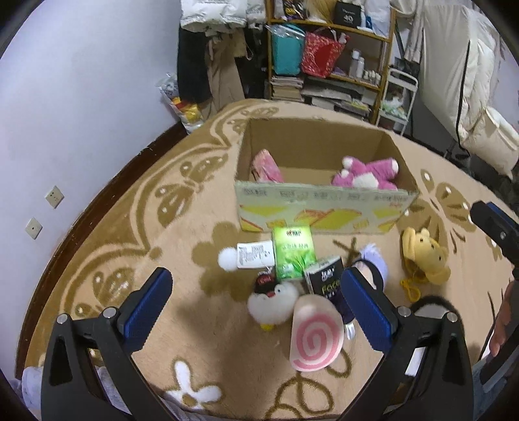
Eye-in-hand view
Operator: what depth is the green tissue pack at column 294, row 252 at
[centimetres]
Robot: 24.3
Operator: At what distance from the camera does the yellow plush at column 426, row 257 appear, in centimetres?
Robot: 21.8
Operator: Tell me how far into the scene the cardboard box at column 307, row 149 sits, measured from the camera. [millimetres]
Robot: 330
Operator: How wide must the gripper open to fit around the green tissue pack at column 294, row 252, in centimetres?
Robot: 5.2
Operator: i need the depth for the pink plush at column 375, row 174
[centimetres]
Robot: 25.9
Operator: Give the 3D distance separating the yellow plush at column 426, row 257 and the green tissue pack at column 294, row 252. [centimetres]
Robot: 21.4
